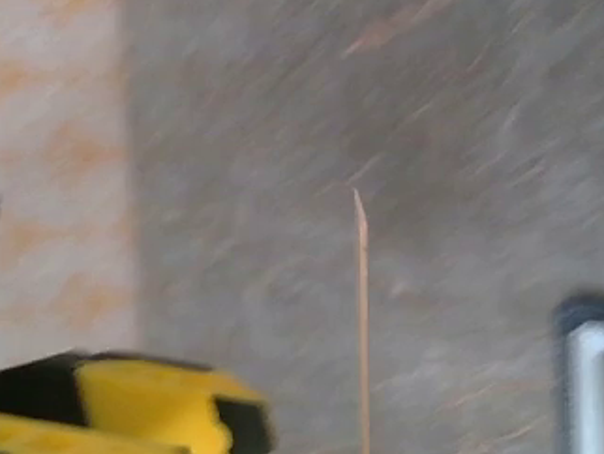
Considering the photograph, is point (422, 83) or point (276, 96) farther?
point (276, 96)

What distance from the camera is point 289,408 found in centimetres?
40.0

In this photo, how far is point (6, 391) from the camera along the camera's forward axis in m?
0.219

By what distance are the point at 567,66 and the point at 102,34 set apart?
54.1 centimetres

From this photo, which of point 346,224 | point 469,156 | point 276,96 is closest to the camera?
point 469,156

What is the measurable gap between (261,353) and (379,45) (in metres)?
0.207

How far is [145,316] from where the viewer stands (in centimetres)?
64.4

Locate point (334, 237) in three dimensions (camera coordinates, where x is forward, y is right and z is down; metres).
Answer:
(0.338, 0.016, 0.005)

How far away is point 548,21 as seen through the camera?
0.692 feet

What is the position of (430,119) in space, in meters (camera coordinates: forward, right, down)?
(0.266, 0.047, -0.039)

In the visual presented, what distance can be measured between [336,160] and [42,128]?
16.26 inches

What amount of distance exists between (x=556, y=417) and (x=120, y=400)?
0.434 ft

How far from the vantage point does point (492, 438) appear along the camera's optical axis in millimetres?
252

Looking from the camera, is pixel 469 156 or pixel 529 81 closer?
pixel 529 81

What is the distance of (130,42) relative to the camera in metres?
0.605

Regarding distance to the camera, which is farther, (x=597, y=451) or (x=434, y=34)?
(x=434, y=34)

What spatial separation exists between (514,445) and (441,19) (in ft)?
0.490

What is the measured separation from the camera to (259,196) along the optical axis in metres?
0.408

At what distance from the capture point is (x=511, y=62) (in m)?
0.226

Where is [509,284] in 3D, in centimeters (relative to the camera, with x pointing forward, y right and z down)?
(23.7, 6.9, 1.9)

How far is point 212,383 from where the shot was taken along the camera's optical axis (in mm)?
216

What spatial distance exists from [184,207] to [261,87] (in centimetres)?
15.6

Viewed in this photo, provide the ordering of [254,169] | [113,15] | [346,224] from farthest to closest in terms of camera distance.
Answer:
[113,15]
[254,169]
[346,224]
